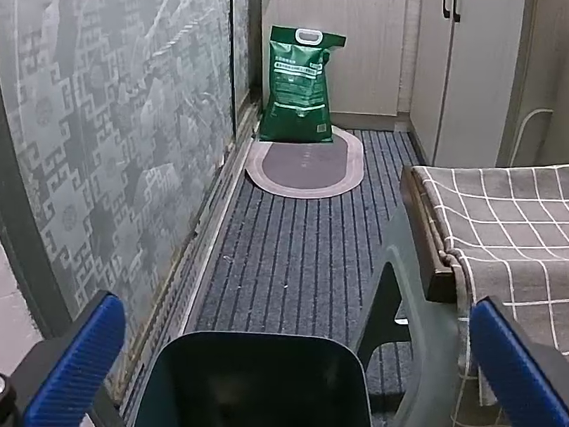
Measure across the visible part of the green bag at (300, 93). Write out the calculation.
Actual size ≈ 41.3 cm
Edges: (295, 140), (309, 29)
Size in pixels = sqrt((309 - 295)^2 + (140 - 29)^2) = 112 px
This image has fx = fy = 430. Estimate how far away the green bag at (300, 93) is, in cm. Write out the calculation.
Distance from the camera = focal length * actual size / size in pixels = 430 * 41.3 / 112 = 158.6 cm
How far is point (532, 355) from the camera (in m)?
0.078
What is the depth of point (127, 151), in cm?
54.8
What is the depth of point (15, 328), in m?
0.254
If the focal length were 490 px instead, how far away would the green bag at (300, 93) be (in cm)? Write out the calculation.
Distance from the camera = focal length * actual size / size in pixels = 490 * 41.3 / 112 = 180.7 cm
